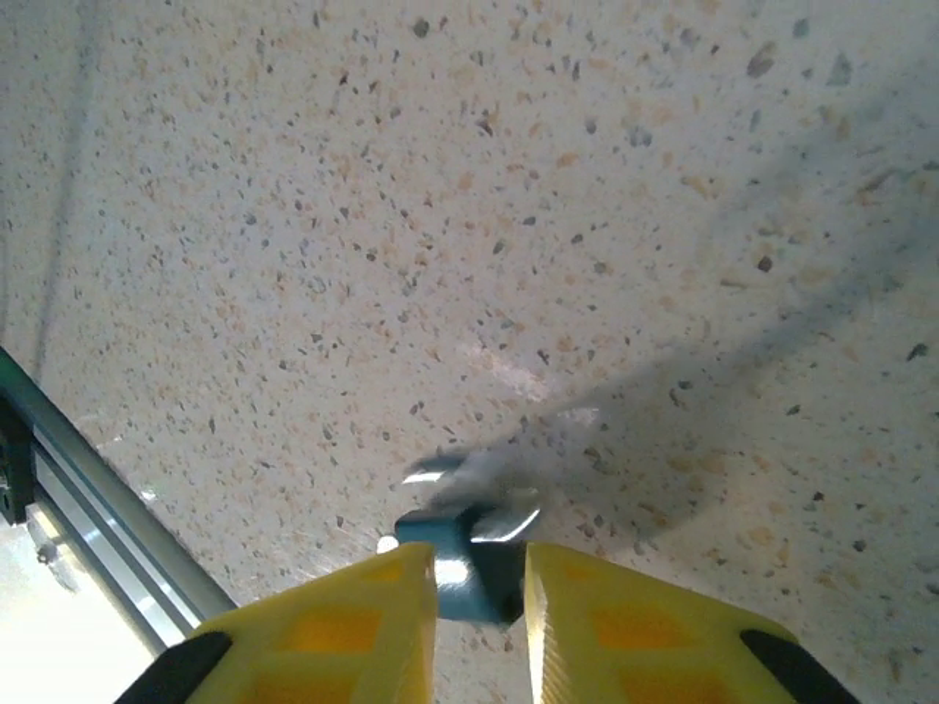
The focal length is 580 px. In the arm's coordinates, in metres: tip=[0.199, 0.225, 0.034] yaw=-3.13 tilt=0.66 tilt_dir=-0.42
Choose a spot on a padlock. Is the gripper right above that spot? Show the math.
Padlock: pixel (459, 546)
Going straight down, the gripper lands at: (555, 510)
Offset right in the image: about -0.013 m
Offset up in the image: about -0.005 m
Image right, in the arm's axes = (cos(yaw), sin(yaw)) = (cos(-3.13), sin(-3.13)) = (-1.000, -0.012)
Image up, in the arm's axes = (-sin(yaw), cos(yaw)) = (0.012, -1.000)
Move = offset right * image right + offset up * image up = -0.013 * (-1.000, -0.012) + (-0.005) * (0.012, -1.000) = (0.013, 0.005) m
New position = tip + move = (0.199, 0.225) + (0.013, 0.005) = (0.212, 0.230) m
Length of the move = sqrt(0.013^2 + 0.005^2) = 0.014 m
Lined up (within 0.02 m)? 0.014 < 0.02, so yes
